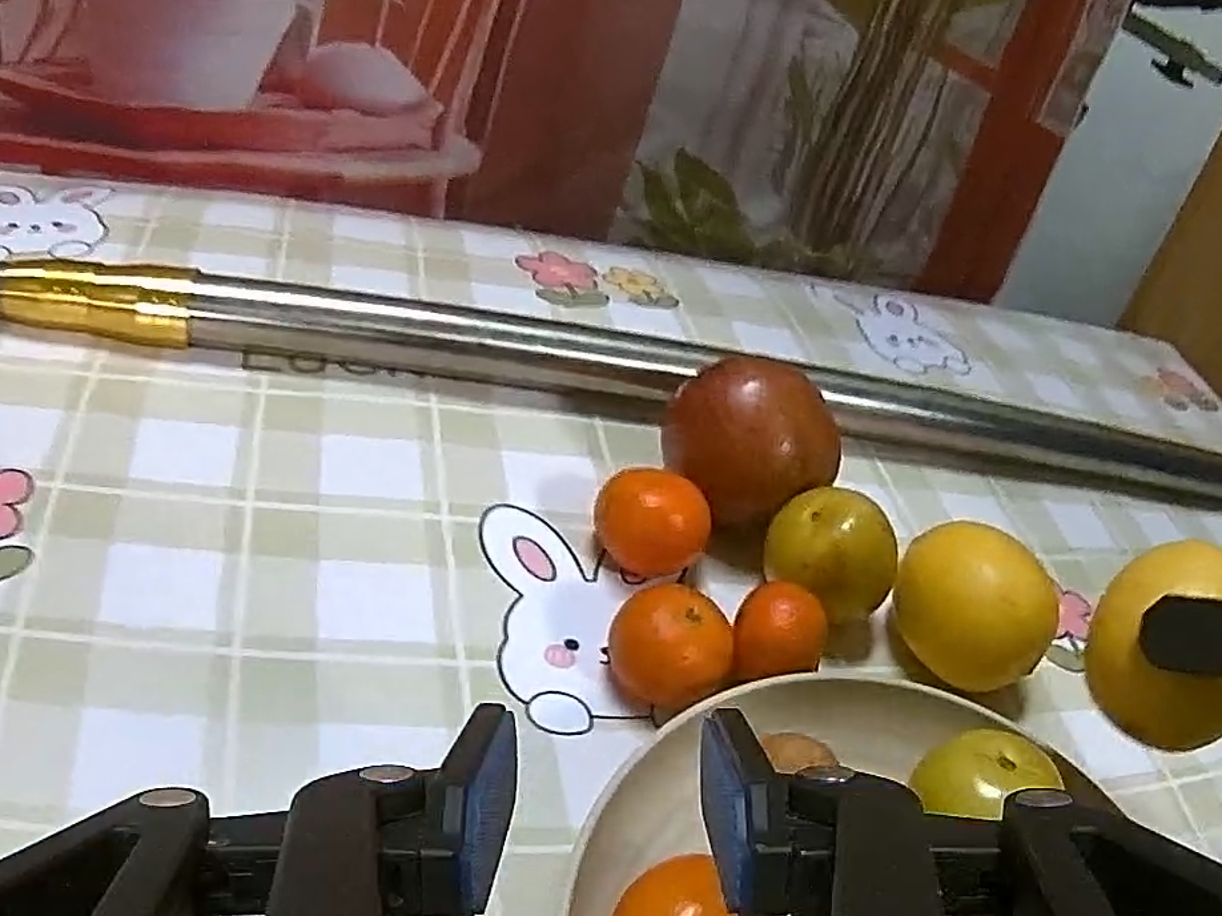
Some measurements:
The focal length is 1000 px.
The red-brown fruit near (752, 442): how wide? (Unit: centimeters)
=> 5.7 cm.
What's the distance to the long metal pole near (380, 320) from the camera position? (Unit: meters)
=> 0.364 m.
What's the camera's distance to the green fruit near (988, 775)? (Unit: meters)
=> 0.247 m.
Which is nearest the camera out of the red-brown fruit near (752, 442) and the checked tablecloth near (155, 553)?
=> The checked tablecloth.
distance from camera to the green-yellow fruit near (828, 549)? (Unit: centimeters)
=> 31.3 cm.
